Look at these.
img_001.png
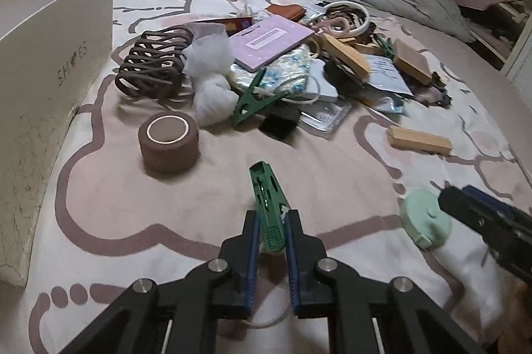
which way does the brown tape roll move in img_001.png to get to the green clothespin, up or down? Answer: Down
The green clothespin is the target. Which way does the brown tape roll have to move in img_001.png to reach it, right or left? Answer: Right
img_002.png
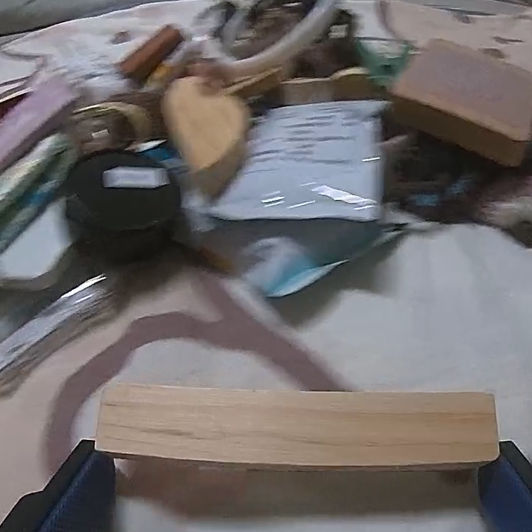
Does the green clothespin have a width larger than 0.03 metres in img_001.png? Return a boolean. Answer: False
